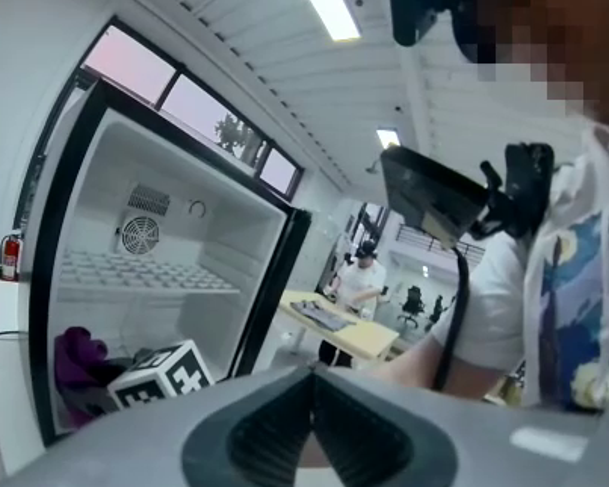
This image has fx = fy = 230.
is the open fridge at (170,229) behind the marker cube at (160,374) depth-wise Yes.
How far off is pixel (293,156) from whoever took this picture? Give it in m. 3.283 meters.
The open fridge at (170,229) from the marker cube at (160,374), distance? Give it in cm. 31.5 centimeters.
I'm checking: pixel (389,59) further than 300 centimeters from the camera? No.
